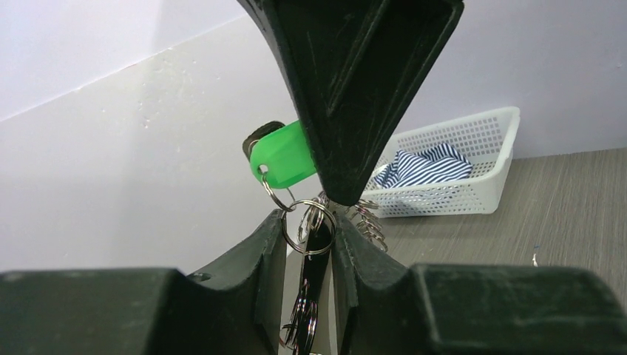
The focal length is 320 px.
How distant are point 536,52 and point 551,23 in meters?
0.052

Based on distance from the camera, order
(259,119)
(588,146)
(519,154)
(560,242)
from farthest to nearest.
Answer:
(259,119) > (519,154) > (588,146) > (560,242)

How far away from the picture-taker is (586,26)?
0.521m

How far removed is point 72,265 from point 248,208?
1.234 feet

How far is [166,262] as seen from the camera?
0.692 meters

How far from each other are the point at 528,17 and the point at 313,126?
64.4cm

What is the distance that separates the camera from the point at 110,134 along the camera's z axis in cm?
64.3

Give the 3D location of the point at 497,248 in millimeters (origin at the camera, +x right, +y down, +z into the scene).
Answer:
(299, 112, 516)

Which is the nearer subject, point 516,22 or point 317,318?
point 317,318

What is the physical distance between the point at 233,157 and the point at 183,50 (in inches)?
10.82

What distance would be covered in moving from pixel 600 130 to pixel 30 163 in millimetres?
1043

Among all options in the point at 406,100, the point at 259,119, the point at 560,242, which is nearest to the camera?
the point at 406,100

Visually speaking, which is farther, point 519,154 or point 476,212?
point 519,154

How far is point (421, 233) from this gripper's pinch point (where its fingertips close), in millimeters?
548

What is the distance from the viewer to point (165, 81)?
0.717 m

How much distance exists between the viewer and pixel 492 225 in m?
0.562

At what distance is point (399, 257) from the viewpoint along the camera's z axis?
0.619 meters

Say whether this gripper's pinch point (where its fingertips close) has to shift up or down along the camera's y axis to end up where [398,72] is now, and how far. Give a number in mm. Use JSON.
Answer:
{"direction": "up", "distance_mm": 56}

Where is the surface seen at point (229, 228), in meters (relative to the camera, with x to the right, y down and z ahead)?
(-0.206, 0.120, 0.788)

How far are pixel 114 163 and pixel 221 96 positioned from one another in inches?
11.42

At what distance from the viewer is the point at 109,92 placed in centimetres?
64.6

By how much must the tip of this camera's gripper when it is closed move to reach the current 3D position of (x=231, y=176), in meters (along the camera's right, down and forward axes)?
(-0.202, -0.026, 0.652)

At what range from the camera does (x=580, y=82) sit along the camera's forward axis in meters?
0.568

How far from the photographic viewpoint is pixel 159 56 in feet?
2.328

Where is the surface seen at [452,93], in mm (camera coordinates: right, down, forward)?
(318, -196, 724)

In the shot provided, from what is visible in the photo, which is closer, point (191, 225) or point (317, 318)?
point (317, 318)

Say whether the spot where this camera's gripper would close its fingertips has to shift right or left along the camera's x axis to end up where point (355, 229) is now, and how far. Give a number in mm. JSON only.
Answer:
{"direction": "right", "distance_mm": 17}
